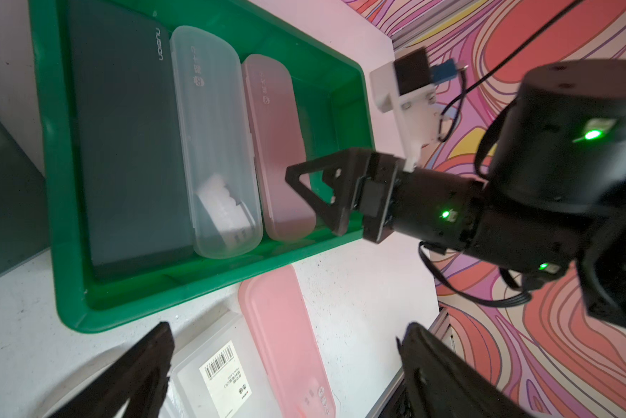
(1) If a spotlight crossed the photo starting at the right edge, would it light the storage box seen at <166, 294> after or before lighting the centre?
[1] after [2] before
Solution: [1] after
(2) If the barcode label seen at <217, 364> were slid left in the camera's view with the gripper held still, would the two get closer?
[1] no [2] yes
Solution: [1] no
